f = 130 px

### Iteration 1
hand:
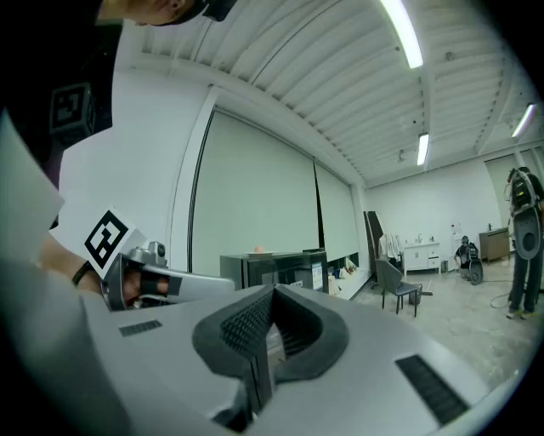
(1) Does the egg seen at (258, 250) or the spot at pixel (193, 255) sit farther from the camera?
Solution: the spot at pixel (193, 255)
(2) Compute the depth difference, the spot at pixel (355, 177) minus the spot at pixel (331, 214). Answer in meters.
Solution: 0.86 m

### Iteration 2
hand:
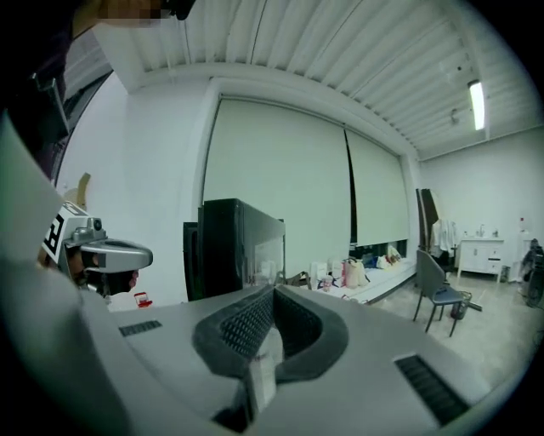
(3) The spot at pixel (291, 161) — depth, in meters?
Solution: 1.35 m
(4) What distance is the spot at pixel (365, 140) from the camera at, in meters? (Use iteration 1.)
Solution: 2.03 m

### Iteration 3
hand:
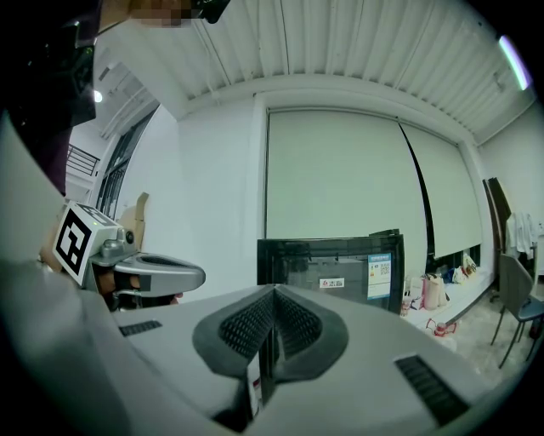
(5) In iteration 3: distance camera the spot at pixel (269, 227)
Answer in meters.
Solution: 1.05 m
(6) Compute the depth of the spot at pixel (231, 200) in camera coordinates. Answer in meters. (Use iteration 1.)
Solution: 1.12 m
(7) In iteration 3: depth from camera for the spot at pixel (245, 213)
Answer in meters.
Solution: 0.94 m
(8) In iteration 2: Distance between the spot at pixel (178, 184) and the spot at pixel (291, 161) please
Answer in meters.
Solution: 1.13 m
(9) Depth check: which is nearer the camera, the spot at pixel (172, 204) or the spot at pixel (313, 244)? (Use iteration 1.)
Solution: the spot at pixel (172, 204)
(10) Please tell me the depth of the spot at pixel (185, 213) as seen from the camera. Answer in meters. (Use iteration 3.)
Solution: 1.05 m
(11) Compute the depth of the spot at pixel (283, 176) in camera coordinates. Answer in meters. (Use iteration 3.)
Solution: 1.13 m
